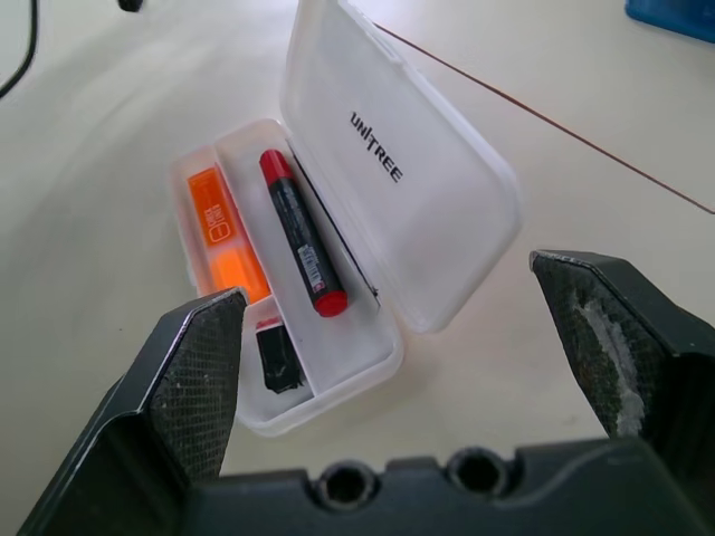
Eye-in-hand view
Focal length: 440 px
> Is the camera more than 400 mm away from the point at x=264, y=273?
No.
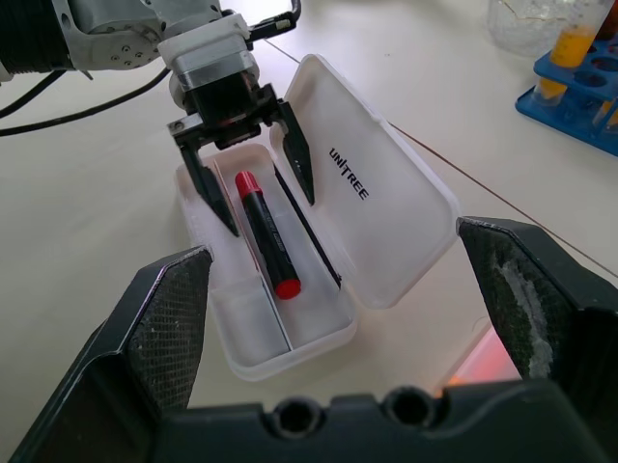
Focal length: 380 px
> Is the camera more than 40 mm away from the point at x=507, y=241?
Yes.
